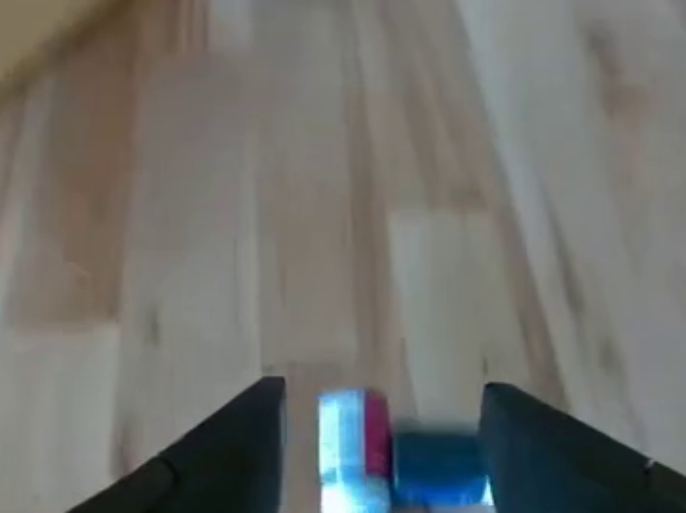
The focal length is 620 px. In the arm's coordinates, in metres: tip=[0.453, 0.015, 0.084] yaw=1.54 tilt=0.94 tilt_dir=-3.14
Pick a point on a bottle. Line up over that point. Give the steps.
Bottle: pixel (356, 420)
Spot straight below the gripper: (393, 499)
Offset right in the picture ≈ -0.009 m
Offset up in the picture ≈ 0.020 m
Picture right, in the arm's axes = (cos(yaw), sin(yaw)) = (cos(1.54), sin(1.54)) = (0.031, 1.000)
Picture up, in the arm's axes = (-sin(yaw), cos(yaw)) = (-1.000, 0.031)
Move = offset right · picture right + offset up · picture up = -0.009 · (0.031, 1.000) + 0.020 · (-1.000, 0.031) = (-0.020, -0.008) m
Goal = tip + move = (0.453, 0.015) + (-0.020, -0.008) = (0.433, 0.007) m
Distance to move = √((-0.020)² + (-0.008)²) = 0.022 m
Lined up already (within 0.02 m)? 0.022 ≥ 0.02, so no
